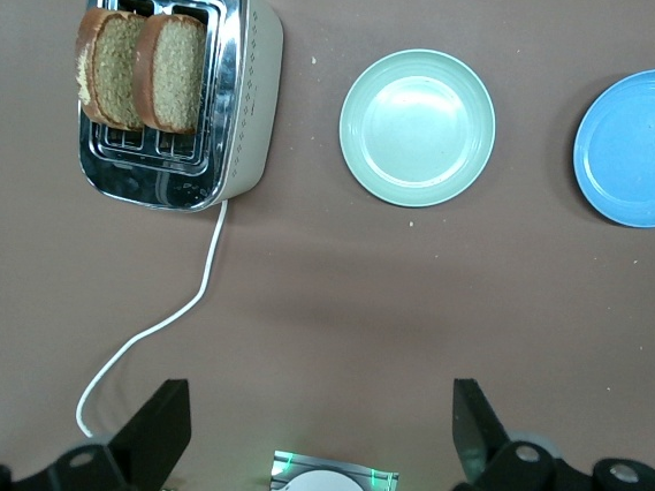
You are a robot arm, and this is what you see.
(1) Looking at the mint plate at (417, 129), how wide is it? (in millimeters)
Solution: 199 mm or so.
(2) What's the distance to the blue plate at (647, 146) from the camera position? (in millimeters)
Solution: The blue plate at (647, 146) sits about 570 mm away.
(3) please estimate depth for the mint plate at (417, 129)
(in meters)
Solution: About 0.585 m from the camera.
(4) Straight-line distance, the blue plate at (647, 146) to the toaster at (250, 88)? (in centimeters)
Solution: Looks like 50.0 cm.
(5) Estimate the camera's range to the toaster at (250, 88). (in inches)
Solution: Somewhere near 18.1 in.
